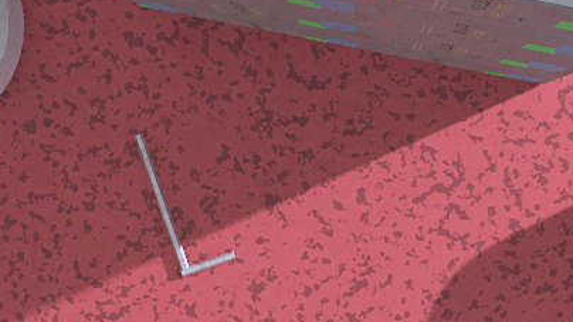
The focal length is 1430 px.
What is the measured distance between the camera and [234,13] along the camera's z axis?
567mm

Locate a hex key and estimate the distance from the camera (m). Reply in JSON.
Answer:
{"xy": [169, 219], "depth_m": 0.627}

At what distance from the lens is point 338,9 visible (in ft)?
1.525

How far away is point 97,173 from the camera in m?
0.632

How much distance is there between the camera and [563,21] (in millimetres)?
376

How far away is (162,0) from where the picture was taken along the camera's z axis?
57.5cm
